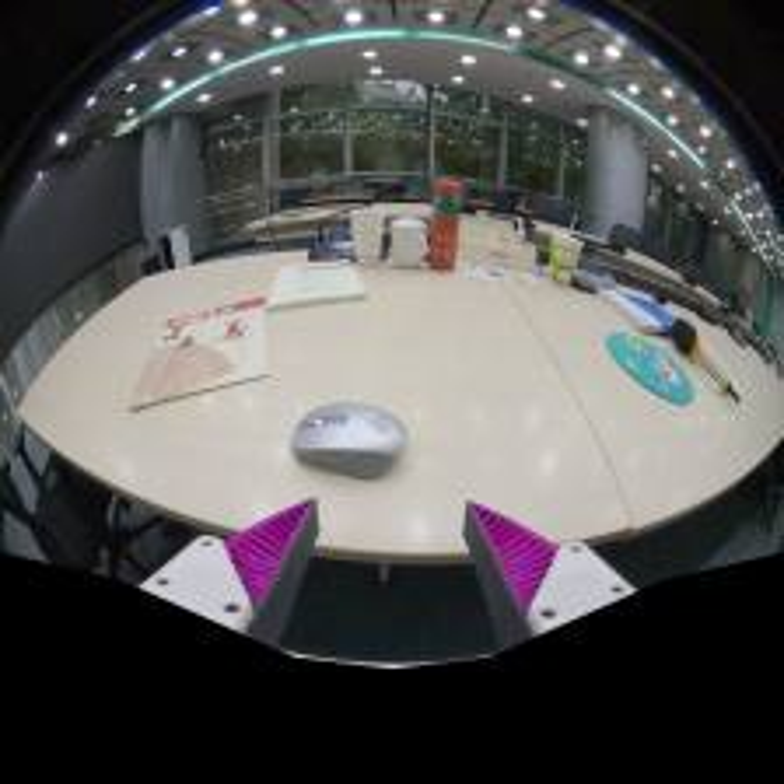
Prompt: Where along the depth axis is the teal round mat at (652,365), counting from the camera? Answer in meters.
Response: Around 0.402 meters

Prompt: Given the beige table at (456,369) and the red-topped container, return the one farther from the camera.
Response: The red-topped container

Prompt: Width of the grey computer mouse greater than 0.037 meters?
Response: Yes

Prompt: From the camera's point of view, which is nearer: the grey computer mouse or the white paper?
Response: The grey computer mouse

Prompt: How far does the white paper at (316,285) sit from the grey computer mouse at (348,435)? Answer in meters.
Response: Around 0.426 meters

